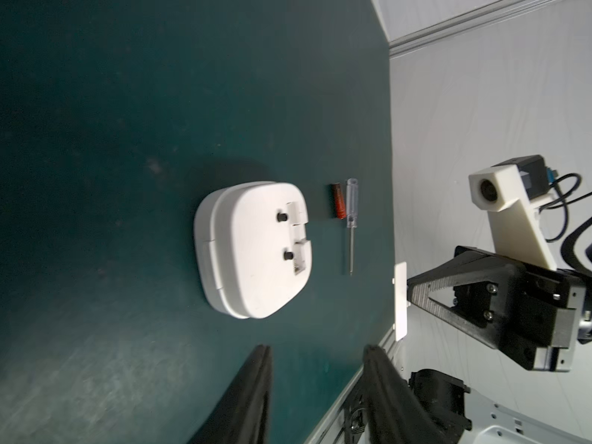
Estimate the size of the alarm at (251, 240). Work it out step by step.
Physical size ≈ 8.6 cm
Endpoints: (245, 183), (261, 318)
Size in pixels = √((261 - 245)² + (318 - 183)²) = 136 px
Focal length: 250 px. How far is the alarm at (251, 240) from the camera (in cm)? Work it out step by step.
Distance from the camera = focal length · physical size / size in pixels = 250 · 8.6 / 136 = 15.8 cm
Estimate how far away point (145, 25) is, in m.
0.143
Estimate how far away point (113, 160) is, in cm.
12.8
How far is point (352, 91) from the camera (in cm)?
43.0
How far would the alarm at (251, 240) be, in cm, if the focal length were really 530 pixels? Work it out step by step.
Distance from the camera = focal length · physical size / size in pixels = 530 · 8.6 / 136 = 33.5 cm
